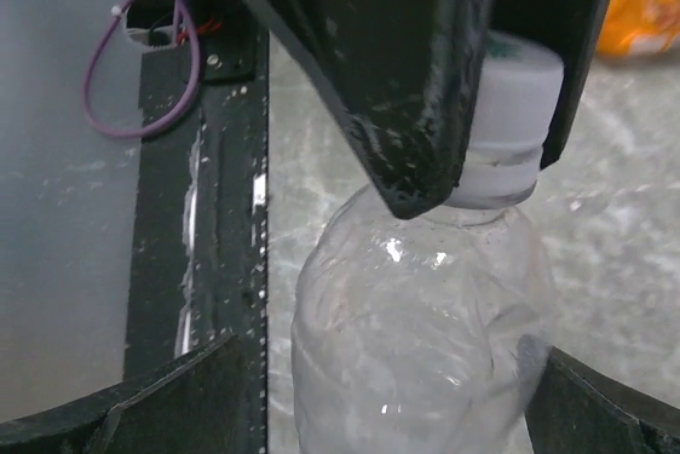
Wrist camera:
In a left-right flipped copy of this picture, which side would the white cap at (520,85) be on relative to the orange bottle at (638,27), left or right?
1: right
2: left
1
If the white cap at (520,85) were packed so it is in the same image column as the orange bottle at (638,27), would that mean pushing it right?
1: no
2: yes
2
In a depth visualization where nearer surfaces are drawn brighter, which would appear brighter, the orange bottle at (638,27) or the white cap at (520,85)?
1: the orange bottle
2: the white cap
2
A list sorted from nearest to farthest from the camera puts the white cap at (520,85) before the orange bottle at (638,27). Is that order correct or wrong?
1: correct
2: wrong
1
